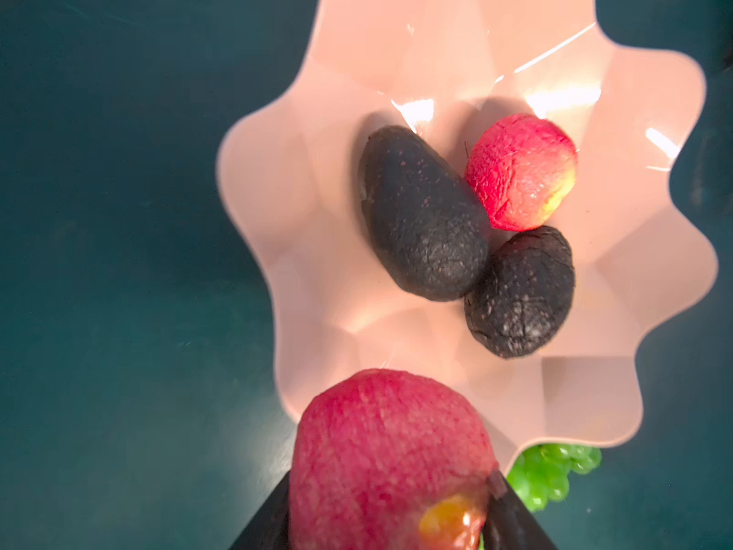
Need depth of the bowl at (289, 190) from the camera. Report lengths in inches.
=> 5.9 inches
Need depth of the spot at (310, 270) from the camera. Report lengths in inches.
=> 6.4 inches
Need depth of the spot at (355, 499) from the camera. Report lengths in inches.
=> 2.5 inches
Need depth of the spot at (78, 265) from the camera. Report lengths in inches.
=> 7.2 inches
